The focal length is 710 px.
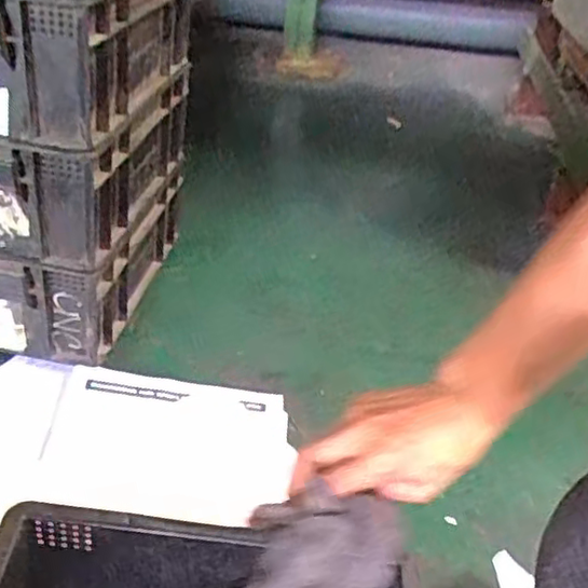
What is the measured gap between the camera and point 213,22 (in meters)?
2.078

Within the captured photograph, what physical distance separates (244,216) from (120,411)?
21.71 inches

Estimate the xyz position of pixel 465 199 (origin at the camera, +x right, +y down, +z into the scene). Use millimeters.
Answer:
(348, -181, 1615)

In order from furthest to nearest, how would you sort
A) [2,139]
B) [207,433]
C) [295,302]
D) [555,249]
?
[295,302], [207,433], [2,139], [555,249]

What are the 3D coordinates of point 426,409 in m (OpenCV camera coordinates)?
(0.078, 0.071, 0.436)

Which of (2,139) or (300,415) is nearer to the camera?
(2,139)

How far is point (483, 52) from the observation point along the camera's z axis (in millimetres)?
2129

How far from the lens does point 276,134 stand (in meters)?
1.539

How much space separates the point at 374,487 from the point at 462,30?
188.0 centimetres

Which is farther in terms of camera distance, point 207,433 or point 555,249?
point 207,433

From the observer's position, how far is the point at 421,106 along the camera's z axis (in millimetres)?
1847

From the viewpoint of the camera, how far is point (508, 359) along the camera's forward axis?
1.396 ft

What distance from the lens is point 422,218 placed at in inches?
61.24

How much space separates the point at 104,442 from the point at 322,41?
5.556 feet

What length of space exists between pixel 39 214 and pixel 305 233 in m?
0.683

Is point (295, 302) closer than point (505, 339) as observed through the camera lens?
No

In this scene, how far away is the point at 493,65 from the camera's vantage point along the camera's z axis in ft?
6.941

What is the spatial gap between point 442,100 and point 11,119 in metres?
1.435

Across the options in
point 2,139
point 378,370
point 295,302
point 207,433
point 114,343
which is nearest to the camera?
point 2,139

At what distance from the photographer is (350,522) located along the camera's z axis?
39.7 centimetres

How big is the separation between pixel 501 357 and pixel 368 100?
148.0 cm

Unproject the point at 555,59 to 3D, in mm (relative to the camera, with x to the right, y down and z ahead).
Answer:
(528, -463, 1692)

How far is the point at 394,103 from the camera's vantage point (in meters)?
1.846
